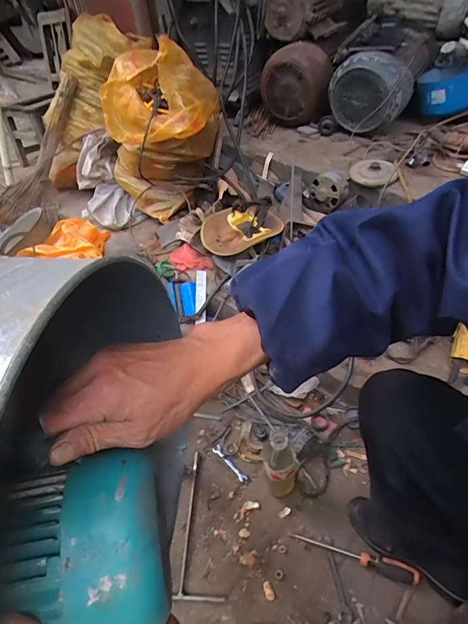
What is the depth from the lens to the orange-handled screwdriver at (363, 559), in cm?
79.6
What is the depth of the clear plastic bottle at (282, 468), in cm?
85.4
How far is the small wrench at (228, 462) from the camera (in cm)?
97.4
